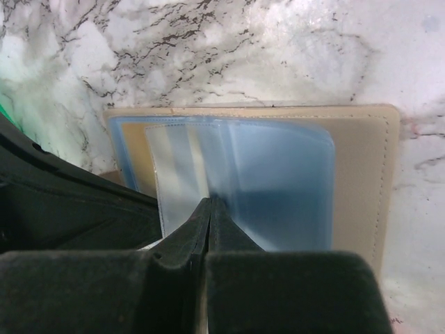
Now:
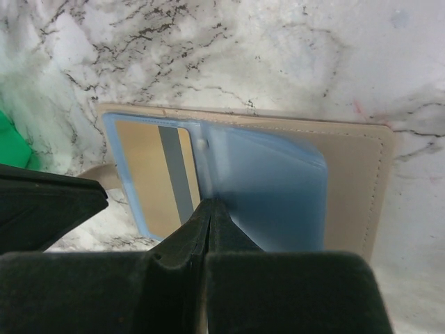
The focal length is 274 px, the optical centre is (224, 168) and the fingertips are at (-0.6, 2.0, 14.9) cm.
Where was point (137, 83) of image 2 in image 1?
[156, 89]
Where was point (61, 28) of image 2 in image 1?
[82, 36]
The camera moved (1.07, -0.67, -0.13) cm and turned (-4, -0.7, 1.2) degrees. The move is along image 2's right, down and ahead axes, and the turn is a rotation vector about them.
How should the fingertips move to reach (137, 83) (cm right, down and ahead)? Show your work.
In image 1: (156, 89)
Lens distortion: small
With the camera's turn undone = (156, 89) rotated by (4, 0.7, -1.2) degrees = (156, 70)
Disparity in x = 156 - 137 = 19 px
Pixels from centre = 156 - 224 = -68 px
Depth = (focal length · move right - pixels from centre · move ahead) / disparity = (274 · 1.07 - (-68) · (-0.13)) / 19 = (293.18 - 8.84) / 19 = 284.34 / 19 = 15.0 cm
Right of the camera = (x - centre x) · depth / focal length = (137 - 224) · 15.0 / 274 = -4.8 cm
Down from the camera = (y - centre y) · depth / focal length = (83 - 168) · 15.0 / 274 = -4.7 cm
Offset = (right, down, depth) - fingertips = (-4.8, -4.7, 15.0) - (-0.6, 2.0, 14.9) = (-4.2, -6.7, 0.1) cm
Would the fingertips close on that exact spot? no
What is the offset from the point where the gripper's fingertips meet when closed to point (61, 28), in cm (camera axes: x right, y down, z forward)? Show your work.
In image 1: (82, 36)
Lens distortion: small
With the camera's turn undone = (82, 36) rotated by (4, 0.7, -1.2) degrees = (78, 16)
Disparity in x = 78 - 61 = 17 px
Pixels from centre = 78 - 224 = -146 px
Depth = (focal length · move right - pixels from centre · move ahead) / disparity = (274 · 1.07 - (-146) · (-0.13)) / 17 = (293.18 - 18.98) / 17 = 274.2 / 17 = 16.1 cm
Right of the camera = (x - centre x) · depth / focal length = (61 - 224) · 16.1 / 274 = -9.6 cm
Down from the camera = (y - centre y) · depth / focal length = (28 - 168) · 16.1 / 274 = -8.2 cm
Offset = (right, down, depth) - fingertips = (-9.6, -8.2, 16.1) - (-0.6, 2.0, 14.9) = (-9.0, -10.2, 1.2) cm
Would the fingertips close on that exact spot? no
